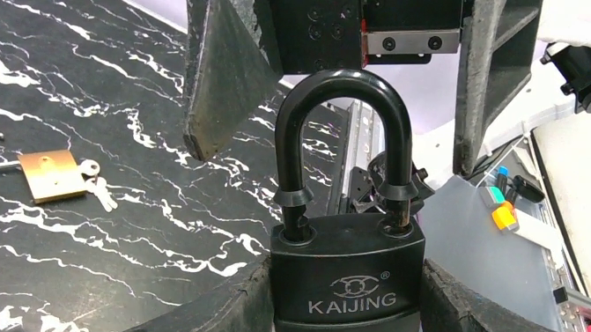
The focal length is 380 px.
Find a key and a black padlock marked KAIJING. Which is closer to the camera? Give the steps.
Key: at (89, 166), depth ≈ 42.1 cm
Black padlock marked KAIJING: at (345, 272), depth ≈ 12.4 cm
Depths: 12.4 < 42.1
Closer: black padlock marked KAIJING
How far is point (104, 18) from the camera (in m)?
0.554
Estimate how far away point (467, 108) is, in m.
0.098
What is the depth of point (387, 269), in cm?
12.6
